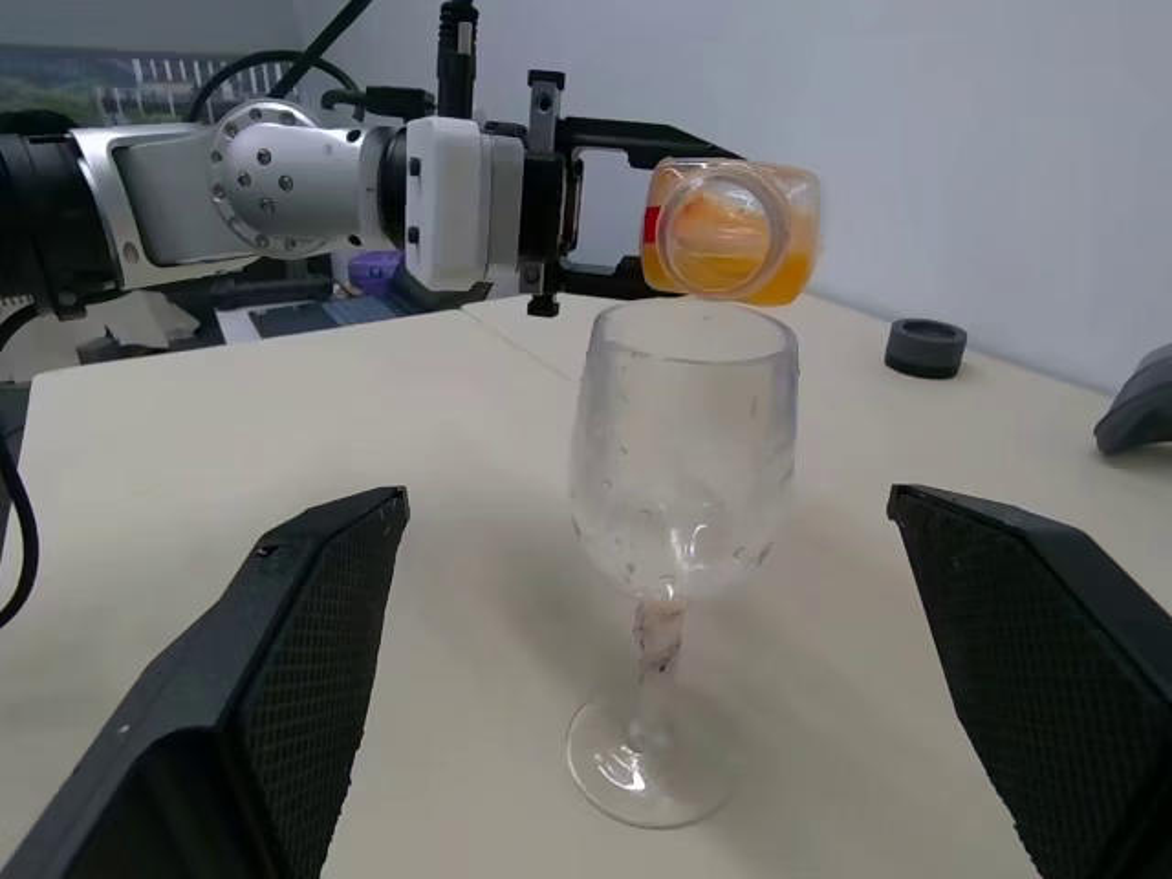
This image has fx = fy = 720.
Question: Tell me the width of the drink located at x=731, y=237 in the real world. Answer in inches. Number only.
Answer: 2.2

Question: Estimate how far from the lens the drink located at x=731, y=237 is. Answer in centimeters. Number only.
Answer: 21.9

